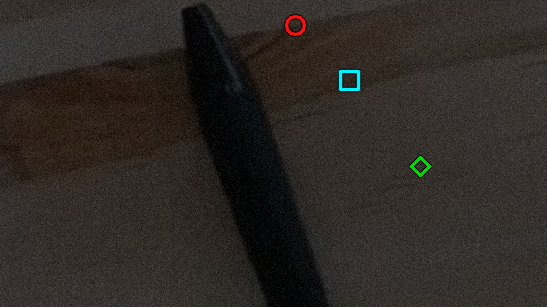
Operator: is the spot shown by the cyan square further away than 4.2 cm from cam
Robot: yes
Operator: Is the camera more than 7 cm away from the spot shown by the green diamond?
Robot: yes
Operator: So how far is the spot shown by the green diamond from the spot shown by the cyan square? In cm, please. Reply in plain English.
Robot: Roughly 1.8 cm in a straight line.
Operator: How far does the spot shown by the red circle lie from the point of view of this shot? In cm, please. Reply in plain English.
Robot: Close to 10.1 cm.
